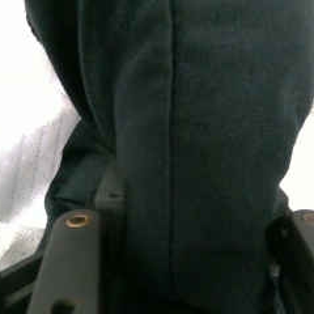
- Find the depth of the spot at column 173, row 158. Tell me briefly.
- Maybe 0.070 meters.
- Report the depth value at the spot at column 246, row 196. Tell me briefly.
- 0.068 meters or so.
- Depth to the spot at column 279, row 91, please. Tell me briefly.
- Its depth is about 0.066 meters.
